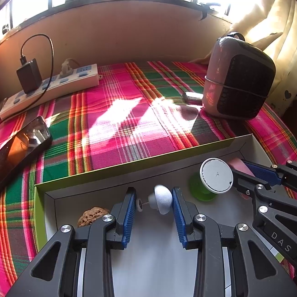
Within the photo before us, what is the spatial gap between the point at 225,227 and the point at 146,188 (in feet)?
0.268

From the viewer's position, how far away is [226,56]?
128 mm

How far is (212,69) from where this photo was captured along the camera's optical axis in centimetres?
15.5

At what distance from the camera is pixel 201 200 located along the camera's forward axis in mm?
124

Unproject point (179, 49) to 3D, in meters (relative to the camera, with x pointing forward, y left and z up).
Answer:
(0.362, -0.094, 0.315)

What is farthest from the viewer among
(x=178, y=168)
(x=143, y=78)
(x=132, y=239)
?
(x=143, y=78)

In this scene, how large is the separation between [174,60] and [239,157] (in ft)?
1.237

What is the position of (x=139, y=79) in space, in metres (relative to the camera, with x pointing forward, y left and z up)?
(0.270, 0.021, 0.145)

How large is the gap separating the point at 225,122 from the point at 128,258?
225 millimetres

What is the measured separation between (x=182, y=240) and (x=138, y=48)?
0.442 meters

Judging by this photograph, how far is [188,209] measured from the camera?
86mm

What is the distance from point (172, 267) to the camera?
8.7cm

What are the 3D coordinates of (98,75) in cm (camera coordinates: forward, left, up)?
(23.3, 9.8, 14.1)

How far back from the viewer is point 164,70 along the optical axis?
1.018 feet

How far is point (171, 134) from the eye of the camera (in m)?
0.176

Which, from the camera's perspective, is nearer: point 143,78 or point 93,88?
point 93,88

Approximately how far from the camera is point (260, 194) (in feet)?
0.265

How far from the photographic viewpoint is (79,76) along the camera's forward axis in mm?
223

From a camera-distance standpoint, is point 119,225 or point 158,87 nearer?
point 119,225

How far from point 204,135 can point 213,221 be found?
13.3 centimetres

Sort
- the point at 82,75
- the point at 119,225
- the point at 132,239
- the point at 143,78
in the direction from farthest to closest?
the point at 143,78, the point at 82,75, the point at 132,239, the point at 119,225

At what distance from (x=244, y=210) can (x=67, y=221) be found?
0.184 metres
